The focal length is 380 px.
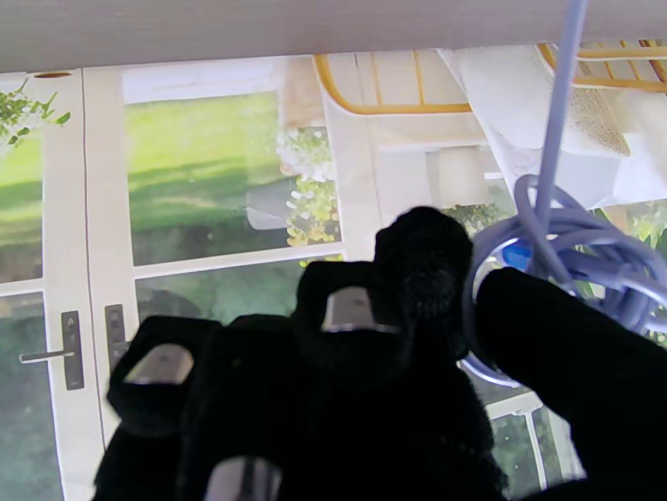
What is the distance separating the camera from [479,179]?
462mm

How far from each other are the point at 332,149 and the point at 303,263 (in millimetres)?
125

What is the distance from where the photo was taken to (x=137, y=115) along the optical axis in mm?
357

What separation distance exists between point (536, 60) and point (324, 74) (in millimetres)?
269

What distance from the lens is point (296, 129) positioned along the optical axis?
397 millimetres

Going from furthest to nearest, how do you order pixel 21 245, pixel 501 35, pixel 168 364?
pixel 501 35
pixel 21 245
pixel 168 364

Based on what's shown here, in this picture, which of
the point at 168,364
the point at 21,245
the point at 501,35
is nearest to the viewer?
the point at 168,364

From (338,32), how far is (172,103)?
0.577 ft

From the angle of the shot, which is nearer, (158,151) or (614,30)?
(158,151)

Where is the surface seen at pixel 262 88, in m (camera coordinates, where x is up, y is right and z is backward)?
(0.170, -0.075, -0.389)

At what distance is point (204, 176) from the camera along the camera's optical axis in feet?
1.212

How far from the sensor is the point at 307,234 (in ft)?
1.304

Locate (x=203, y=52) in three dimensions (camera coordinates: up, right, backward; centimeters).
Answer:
(18.9, -12.4, -35.0)

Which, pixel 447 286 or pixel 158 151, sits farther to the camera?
pixel 158 151

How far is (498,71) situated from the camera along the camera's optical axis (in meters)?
0.466

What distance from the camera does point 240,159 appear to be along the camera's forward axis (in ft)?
1.245

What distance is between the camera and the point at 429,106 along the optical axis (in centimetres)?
44.3

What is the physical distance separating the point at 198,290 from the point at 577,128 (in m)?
0.488

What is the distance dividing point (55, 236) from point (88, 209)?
1.54 inches

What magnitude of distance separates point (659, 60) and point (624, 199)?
200mm

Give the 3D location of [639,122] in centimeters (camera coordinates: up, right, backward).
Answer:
(16.9, 39.9, -52.7)

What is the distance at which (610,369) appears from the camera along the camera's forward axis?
0.214 ft
